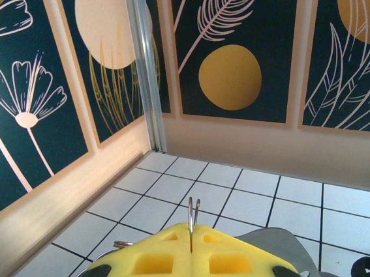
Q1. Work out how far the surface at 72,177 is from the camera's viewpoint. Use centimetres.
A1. Approx. 60.3 cm

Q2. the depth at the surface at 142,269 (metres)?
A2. Approx. 0.071 m

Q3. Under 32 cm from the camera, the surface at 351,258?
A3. No

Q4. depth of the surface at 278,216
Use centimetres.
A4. Approx. 54.4 cm

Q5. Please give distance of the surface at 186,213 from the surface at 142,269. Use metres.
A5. Approx. 0.522 m

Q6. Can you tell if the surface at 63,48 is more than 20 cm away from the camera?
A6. Yes

